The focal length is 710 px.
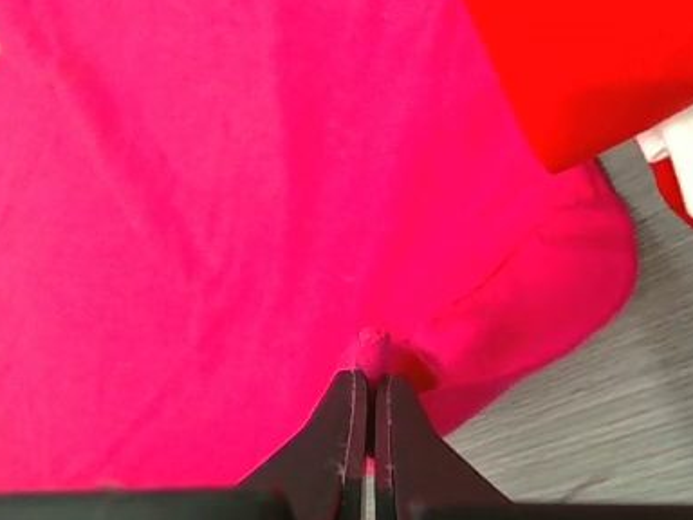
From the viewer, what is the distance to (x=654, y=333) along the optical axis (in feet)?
0.76

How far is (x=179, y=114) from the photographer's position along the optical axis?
0.41 m

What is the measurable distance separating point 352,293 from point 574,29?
17.9cm

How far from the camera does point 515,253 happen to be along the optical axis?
26.0 cm

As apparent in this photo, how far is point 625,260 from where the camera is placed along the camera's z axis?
9.31 inches

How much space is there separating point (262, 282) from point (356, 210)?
71 millimetres

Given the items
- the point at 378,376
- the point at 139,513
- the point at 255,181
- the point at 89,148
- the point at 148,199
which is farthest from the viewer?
the point at 89,148

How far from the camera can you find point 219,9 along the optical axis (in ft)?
1.26

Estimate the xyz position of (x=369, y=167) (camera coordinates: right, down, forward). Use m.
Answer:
(0.010, -0.040, 0.309)

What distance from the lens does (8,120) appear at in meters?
0.56

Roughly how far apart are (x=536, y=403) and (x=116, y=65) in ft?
1.10

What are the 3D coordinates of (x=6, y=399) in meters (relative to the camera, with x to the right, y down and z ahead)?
(-0.270, 0.112, 0.568)

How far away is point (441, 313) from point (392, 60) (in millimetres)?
111

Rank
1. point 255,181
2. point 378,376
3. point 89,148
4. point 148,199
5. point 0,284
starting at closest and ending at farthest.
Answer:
point 378,376
point 255,181
point 148,199
point 89,148
point 0,284

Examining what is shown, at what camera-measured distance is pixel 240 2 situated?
0.37 m

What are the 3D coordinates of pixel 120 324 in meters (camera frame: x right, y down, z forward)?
(-0.142, 0.041, 0.452)

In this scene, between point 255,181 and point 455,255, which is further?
point 255,181

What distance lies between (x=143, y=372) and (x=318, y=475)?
1.201 feet

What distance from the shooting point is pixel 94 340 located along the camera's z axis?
1.556 feet

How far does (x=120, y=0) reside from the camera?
451mm

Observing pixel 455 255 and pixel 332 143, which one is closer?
pixel 455 255

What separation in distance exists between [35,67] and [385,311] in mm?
337

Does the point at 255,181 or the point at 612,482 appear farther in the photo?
the point at 255,181
